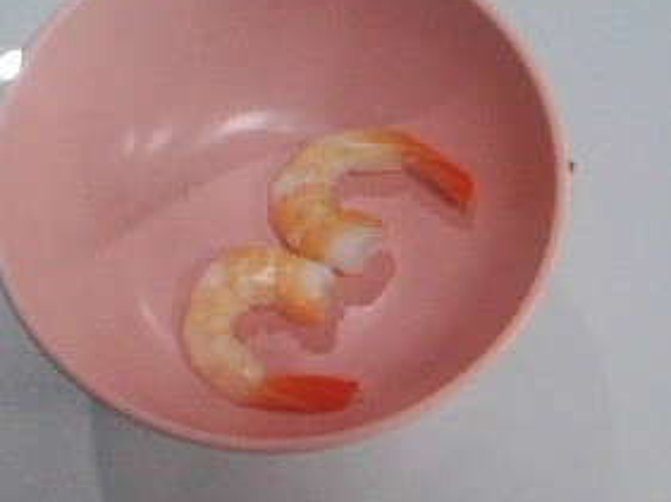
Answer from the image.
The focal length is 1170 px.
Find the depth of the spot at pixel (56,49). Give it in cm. 28.9 centimeters
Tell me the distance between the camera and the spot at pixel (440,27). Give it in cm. 30.7 centimeters
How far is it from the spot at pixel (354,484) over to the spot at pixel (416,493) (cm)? 1.6 centimeters
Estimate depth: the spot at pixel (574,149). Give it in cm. 35.1 centimeters
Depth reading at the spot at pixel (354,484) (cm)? 31.0 centimeters
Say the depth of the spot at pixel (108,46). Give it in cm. 30.1 centimeters
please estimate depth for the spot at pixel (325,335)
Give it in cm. 31.1 centimeters
